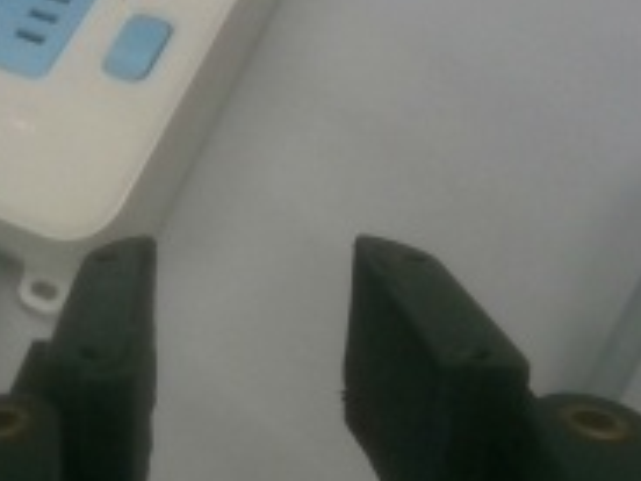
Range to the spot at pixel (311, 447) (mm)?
The distance from the camera to the spot at pixel (311, 447) comes out to 163 millimeters.
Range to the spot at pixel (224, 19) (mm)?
The distance from the camera to the spot at pixel (224, 19) comes out to 174 millimeters.
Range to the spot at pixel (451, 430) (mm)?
The distance from the camera to the spot at pixel (451, 430) comes out to 77 millimeters.
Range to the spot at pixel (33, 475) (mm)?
The distance from the camera to the spot at pixel (33, 475) comes out to 60 millimeters.
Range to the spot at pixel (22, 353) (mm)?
The distance from the camera to the spot at pixel (22, 353) comes out to 165 millimeters.
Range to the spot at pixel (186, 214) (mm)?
The distance from the camera to the spot at pixel (186, 214) comes out to 183 millimeters.
